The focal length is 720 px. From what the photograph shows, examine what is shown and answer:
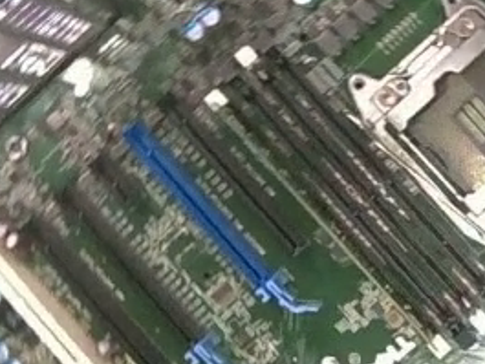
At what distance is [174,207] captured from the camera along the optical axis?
335 mm

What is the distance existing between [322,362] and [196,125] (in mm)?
119

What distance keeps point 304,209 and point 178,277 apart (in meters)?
0.065

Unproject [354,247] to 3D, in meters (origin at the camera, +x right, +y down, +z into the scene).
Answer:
(0.049, 0.029, 0.315)

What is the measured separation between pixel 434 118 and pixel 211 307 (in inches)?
5.13

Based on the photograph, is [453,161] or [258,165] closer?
[453,161]

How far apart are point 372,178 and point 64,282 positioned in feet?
0.479

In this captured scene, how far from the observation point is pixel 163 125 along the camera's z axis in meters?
0.334

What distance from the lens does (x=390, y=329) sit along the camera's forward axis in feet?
1.035

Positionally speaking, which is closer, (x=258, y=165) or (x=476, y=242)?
(x=476, y=242)

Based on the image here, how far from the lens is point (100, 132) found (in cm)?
34.0

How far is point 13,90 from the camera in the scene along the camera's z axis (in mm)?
330

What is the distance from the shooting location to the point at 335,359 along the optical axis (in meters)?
0.321

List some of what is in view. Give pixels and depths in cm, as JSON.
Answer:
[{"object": "motherboard", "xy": [335, 231], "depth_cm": 31.8}, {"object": "open socket", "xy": [478, 114], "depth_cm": 30.3}]

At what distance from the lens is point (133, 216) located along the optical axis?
1.114ft

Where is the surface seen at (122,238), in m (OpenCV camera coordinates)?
(-0.052, 0.025, 0.337)

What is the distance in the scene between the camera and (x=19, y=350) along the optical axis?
1.145ft
